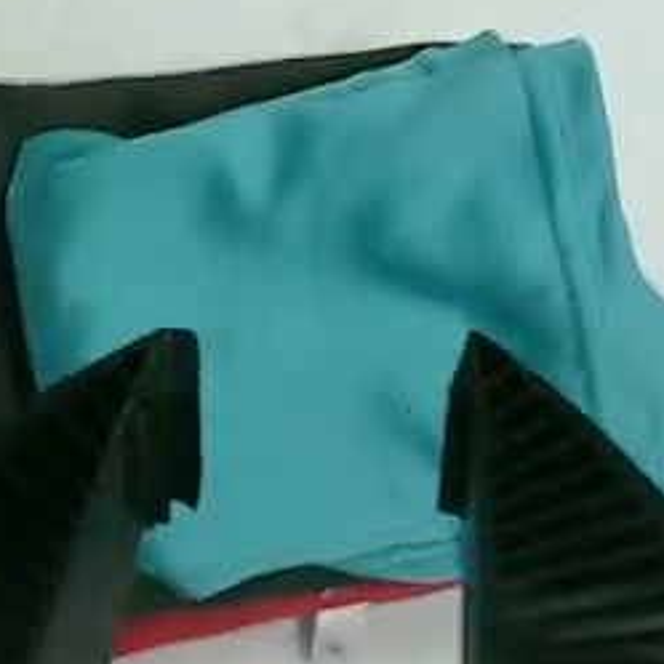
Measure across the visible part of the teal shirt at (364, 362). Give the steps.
Actual span ≈ 12.4 cm
Edge pixels: (304, 88), (413, 580)
Apparent span = sqrt((413 - 304)^2 + (580 - 88)^2) = 504 px
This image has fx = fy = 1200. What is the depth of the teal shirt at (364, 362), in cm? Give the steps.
Depth = focal length * actual span / apparent span = 1200 * 12.4 / 504 = 29.5 cm
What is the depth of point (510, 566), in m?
0.10
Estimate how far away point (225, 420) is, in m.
0.28
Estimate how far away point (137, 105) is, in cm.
35.3
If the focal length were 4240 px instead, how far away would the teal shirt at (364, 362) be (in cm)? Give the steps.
Depth = focal length * actual span / apparent span = 4240 * 12.4 / 504 = 104.3 cm
